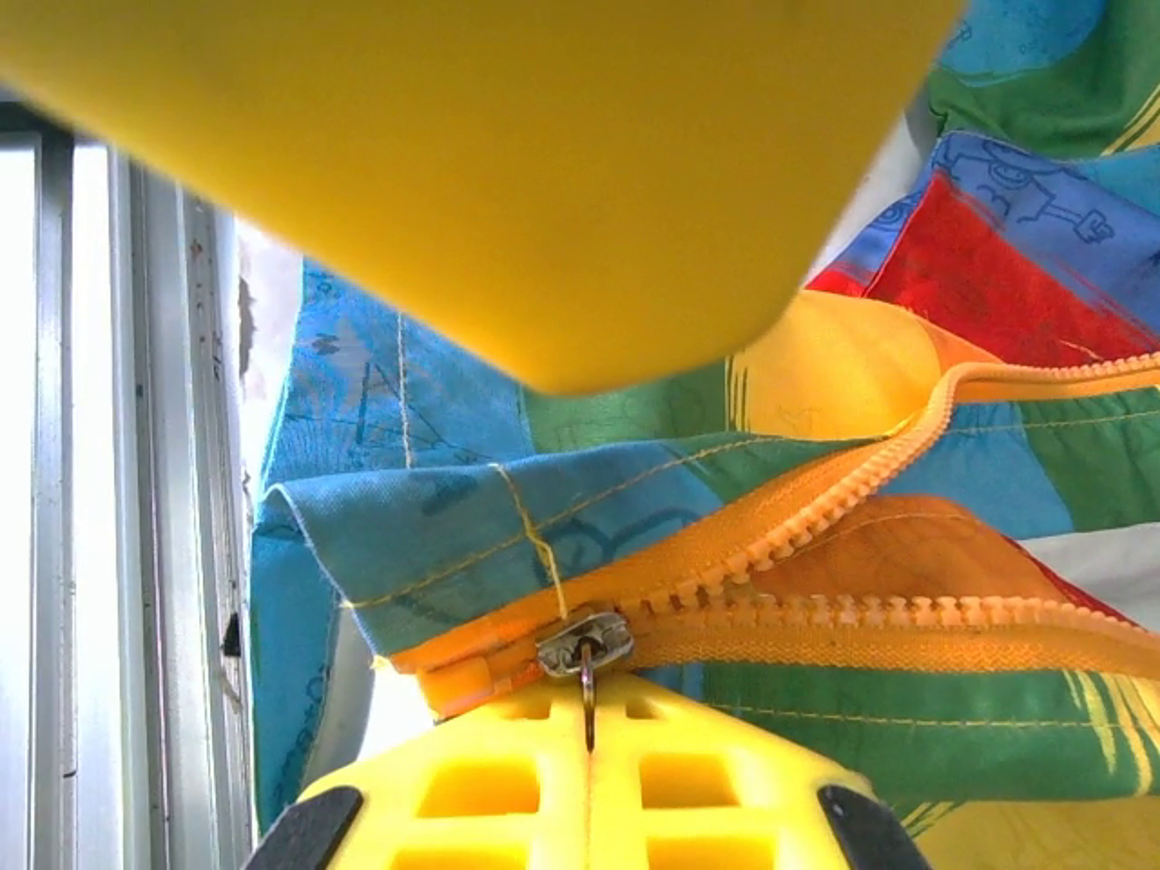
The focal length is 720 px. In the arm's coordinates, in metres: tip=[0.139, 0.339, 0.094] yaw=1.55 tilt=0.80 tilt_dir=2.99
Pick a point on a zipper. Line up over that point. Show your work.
Zipper: pixel (698, 615)
Going straight down, the gripper lands at: (536, 704)
Offset right in the image ≈ 0.015 m
Offset up in the image ≈ 0.011 m
Image right, in the arm's axes = (cos(yaw), sin(yaw)) = (cos(1.55), sin(1.55)) = (0.021, 1.000)
Image up, in the arm's axes = (-sin(yaw), cos(yaw)) = (-1.000, 0.021)
Move = offset right × image right + offset up × image up = 0.015 × (0.021, 1.000) + 0.011 × (-1.000, 0.021) = (-0.011, 0.015) m
Target = tip + move = (0.139, 0.339) + (-0.011, 0.015) = (0.128, 0.354) m
Length of the move = √((-0.011)² + 0.015²) = 0.019 m
Lined up already (within 0.02 m)? 0.019 < 0.02, so yes
